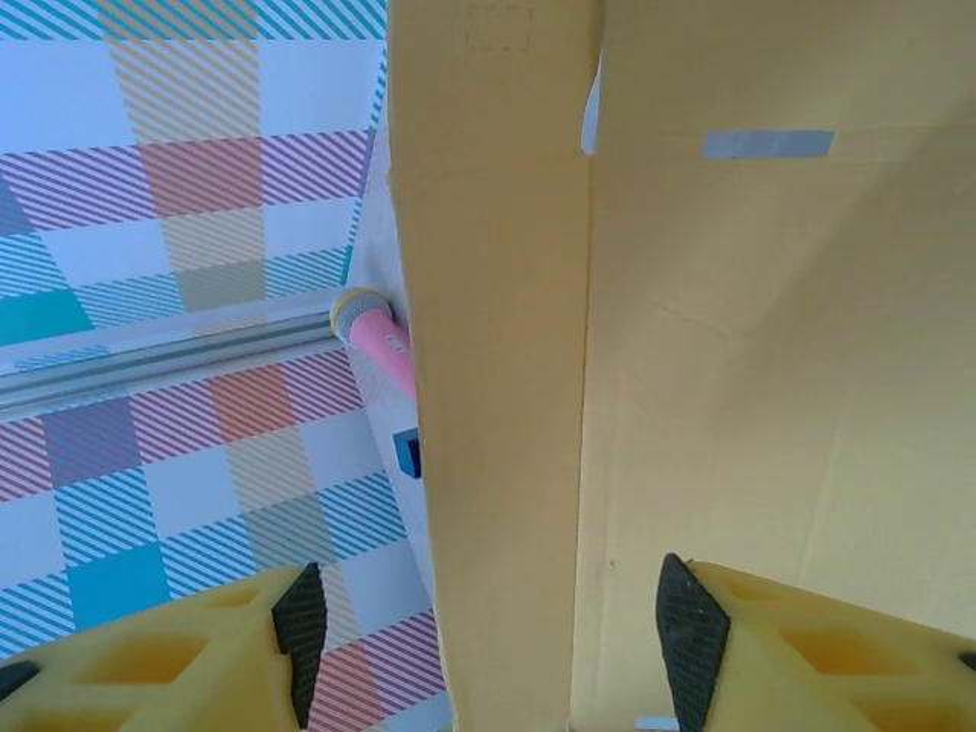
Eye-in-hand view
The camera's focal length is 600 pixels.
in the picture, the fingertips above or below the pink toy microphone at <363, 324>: Below.
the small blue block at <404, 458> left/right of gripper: Left.
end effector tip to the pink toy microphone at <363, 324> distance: 41.2 centimeters.
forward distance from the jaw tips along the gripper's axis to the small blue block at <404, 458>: 33.1 centimeters.
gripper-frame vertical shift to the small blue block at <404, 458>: Down by 20.4 centimeters.
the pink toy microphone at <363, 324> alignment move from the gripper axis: Left by 9.9 centimeters and down by 11.1 centimeters.
